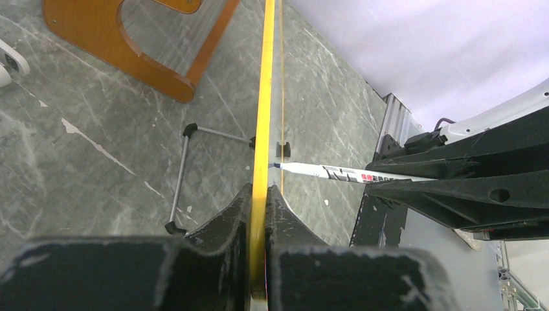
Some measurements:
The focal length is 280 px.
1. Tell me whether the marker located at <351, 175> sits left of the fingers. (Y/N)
N.
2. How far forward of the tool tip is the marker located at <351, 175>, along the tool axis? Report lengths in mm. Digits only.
41
